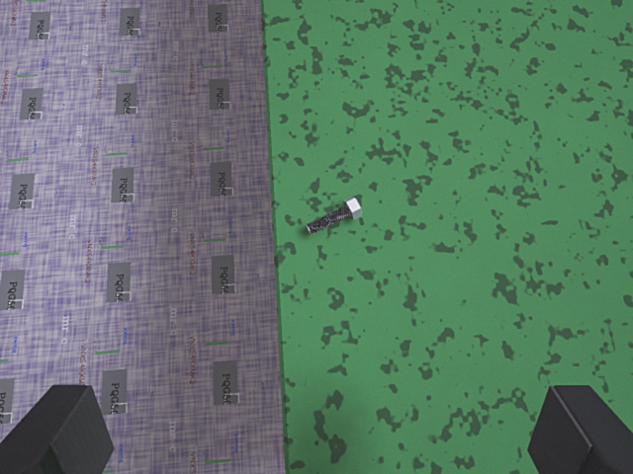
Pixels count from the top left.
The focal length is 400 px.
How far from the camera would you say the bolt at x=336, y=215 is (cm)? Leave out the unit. 18
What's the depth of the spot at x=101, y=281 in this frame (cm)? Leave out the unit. 82
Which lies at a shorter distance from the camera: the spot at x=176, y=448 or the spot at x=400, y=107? spot at x=400, y=107
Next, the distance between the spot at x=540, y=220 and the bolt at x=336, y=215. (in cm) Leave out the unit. 10
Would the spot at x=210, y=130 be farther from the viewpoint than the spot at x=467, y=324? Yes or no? Yes
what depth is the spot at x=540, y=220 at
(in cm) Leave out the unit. 19
